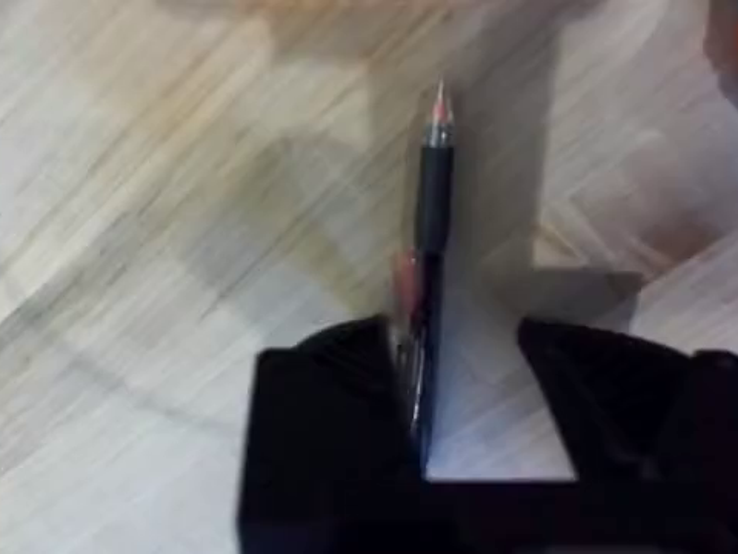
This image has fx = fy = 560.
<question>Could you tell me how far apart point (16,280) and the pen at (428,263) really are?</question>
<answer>Around 14.8 cm, point to point.</answer>
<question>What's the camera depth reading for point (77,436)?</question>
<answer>About 21.9 cm.</answer>
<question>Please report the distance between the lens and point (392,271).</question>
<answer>About 20.1 cm from the camera.</answer>
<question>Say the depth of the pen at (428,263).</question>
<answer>Depth: 19.5 cm.</answer>
